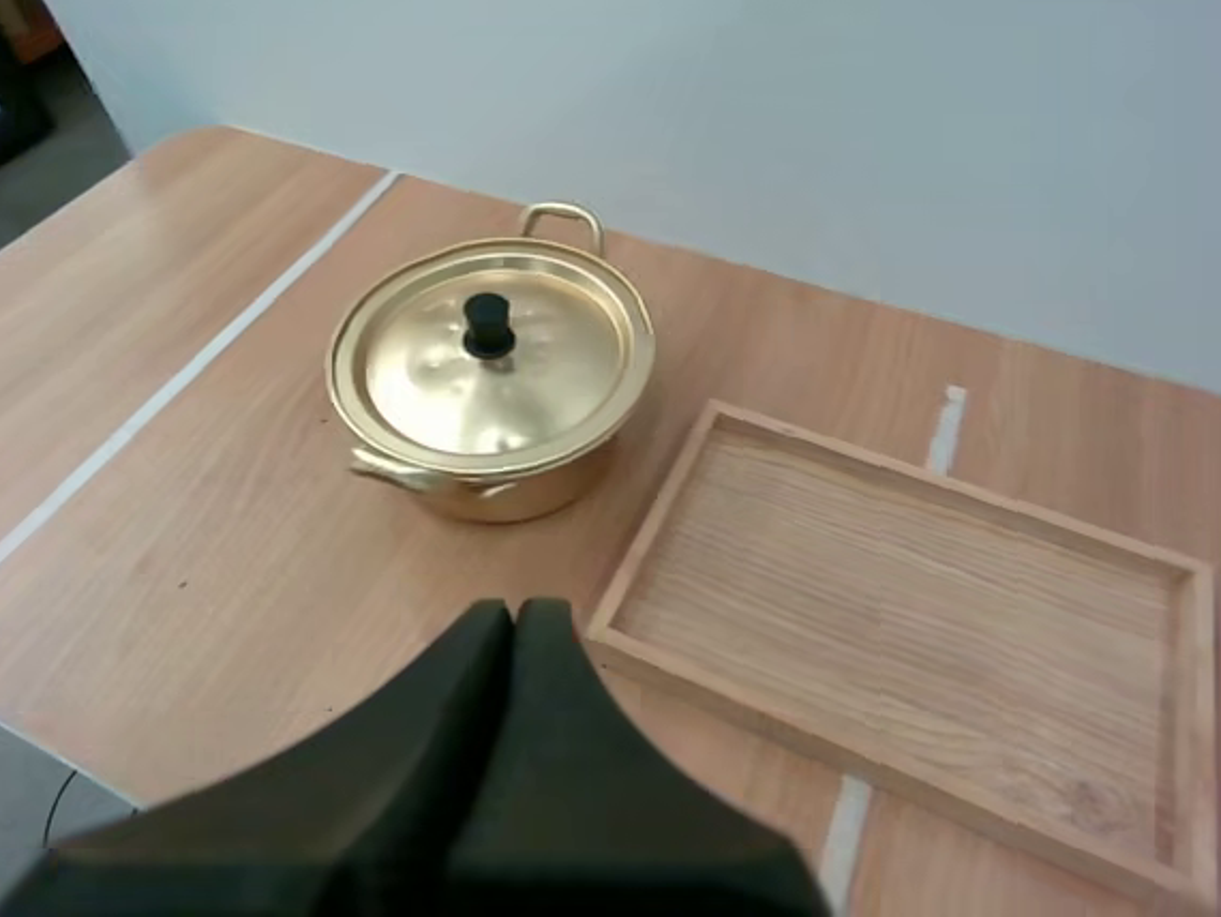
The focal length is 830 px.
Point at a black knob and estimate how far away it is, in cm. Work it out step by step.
Pixel: (489, 324)
Edge pixels: (489, 292), (489, 361)
Size in the image = 361 - 292 = 69 px
Actual size ≈ 3.4 cm
Depth = focal length × actual size / size in the image = 830 × 3.4 / 69 = 40.9 cm
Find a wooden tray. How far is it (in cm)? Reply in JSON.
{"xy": [911, 643], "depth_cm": 38.7}
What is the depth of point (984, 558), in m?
0.415
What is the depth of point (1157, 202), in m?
0.432
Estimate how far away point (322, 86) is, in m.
0.631
